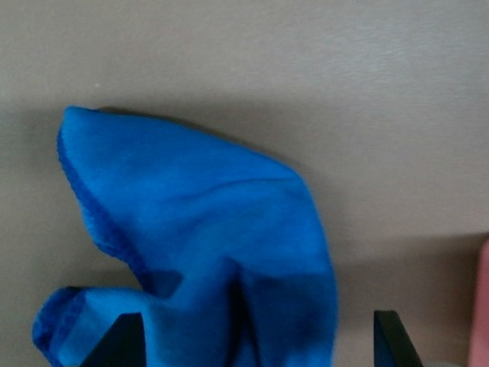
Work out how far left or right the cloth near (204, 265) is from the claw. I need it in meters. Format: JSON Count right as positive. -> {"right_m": -0.021}
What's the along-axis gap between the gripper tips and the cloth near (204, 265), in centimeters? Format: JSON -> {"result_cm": 1.2}
